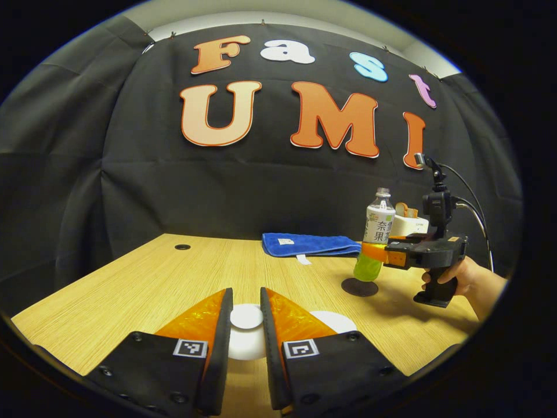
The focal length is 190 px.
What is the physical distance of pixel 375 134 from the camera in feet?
2.045

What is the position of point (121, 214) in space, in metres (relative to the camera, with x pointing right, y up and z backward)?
(-0.595, -0.021, -0.525)

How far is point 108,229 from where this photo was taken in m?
0.499

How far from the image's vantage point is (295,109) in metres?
0.596

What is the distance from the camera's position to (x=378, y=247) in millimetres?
329

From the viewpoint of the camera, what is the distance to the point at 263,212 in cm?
69.3

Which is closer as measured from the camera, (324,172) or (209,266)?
(209,266)

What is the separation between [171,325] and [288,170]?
63.7 centimetres

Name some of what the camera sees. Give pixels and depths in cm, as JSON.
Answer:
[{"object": "teacup lid", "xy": [246, 317], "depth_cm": 10.1}]

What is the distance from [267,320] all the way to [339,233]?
690 mm

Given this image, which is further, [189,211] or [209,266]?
[189,211]

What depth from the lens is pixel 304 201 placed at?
69.4 cm

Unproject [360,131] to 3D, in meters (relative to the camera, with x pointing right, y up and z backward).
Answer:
(0.332, 0.335, -0.616)

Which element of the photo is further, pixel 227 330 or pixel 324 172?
pixel 324 172

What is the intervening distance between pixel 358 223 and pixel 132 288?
0.784 m

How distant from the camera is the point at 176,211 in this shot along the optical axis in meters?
0.626

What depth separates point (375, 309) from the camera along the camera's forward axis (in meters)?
0.296

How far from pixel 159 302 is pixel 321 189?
63.8cm
